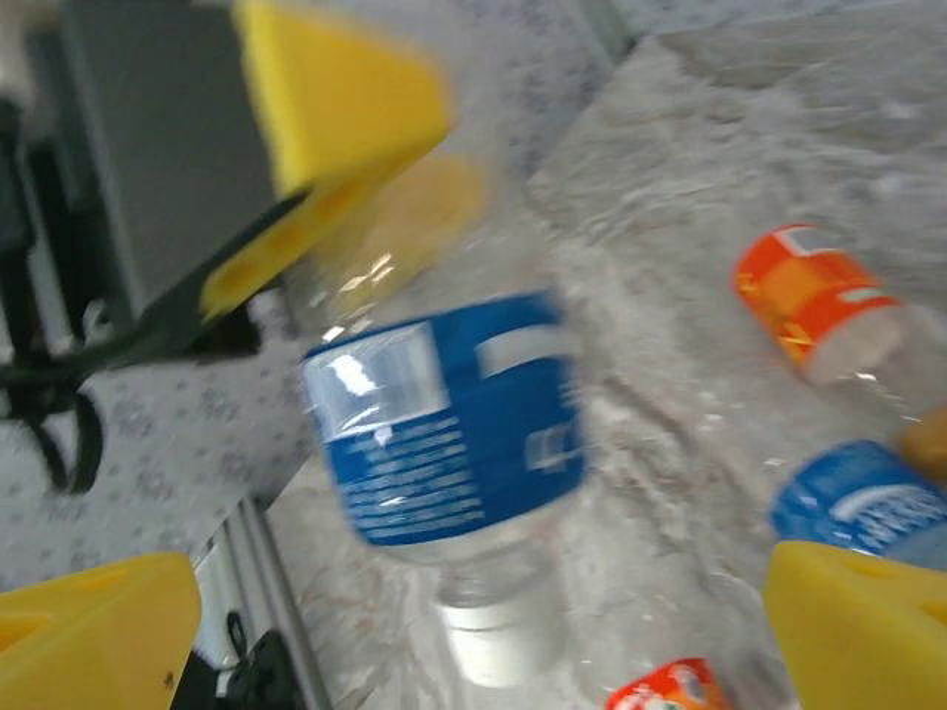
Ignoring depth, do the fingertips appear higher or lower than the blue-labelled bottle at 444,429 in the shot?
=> In the shot, the fingertips appear lower than the blue-labelled bottle at 444,429.
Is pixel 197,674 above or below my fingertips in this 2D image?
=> Pixel 197,674 appears below the fingertips in the 2D image.
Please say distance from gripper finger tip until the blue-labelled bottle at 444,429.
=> The blue-labelled bottle at 444,429 is 3.3 centimetres away.
